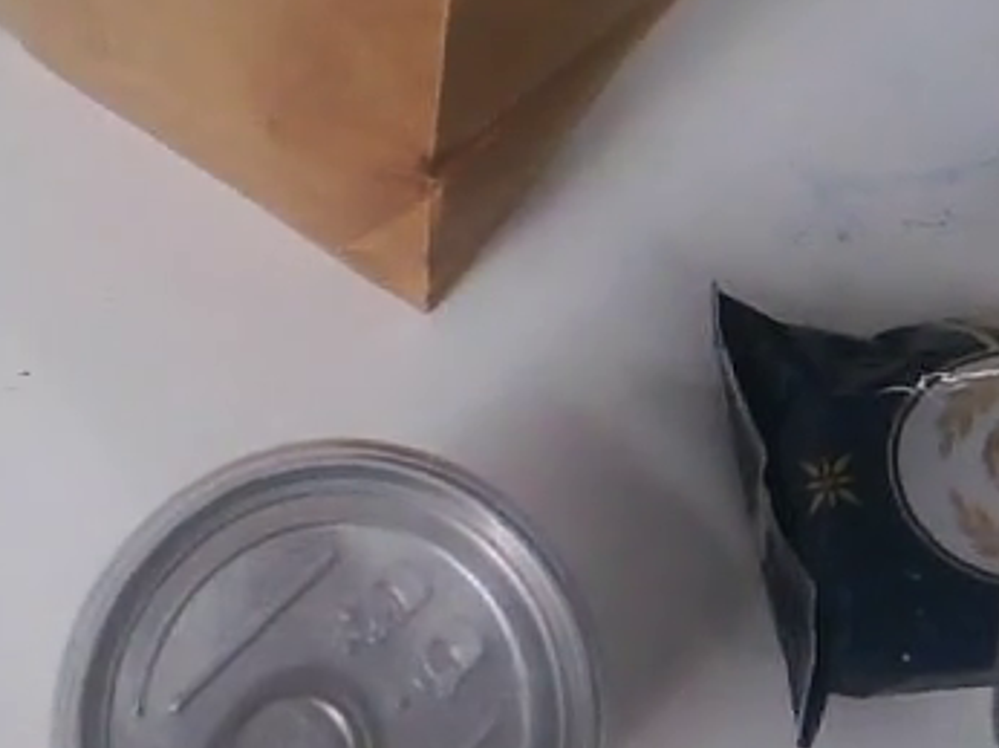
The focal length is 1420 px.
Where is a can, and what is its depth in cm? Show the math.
Location: (333, 723)
Edge pixels: (59, 726), (604, 726)
Apparent size = 604 - 59 = 545 px
Real size ~ 7.5 cm
Depth = focal length * real size / apparent size = 1420 * 7.5 / 545 = 19.5 cm
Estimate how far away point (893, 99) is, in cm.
38.6
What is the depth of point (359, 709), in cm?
20.1
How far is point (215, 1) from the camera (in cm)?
25.7
